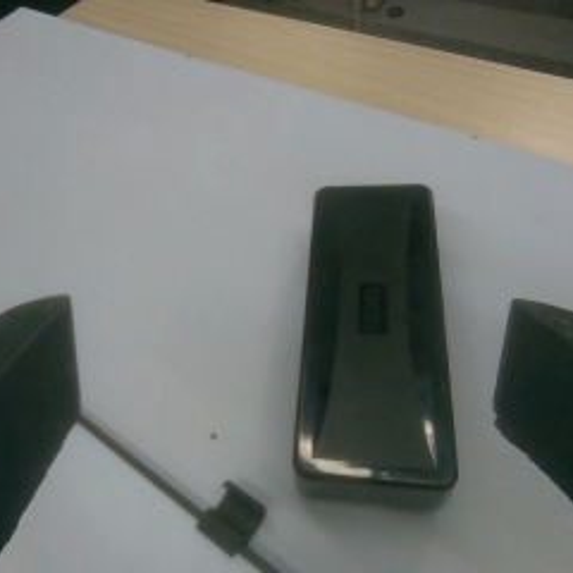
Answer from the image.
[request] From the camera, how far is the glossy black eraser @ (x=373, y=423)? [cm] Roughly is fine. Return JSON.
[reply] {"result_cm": 17}
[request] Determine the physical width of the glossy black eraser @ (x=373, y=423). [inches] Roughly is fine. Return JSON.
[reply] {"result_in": 2}
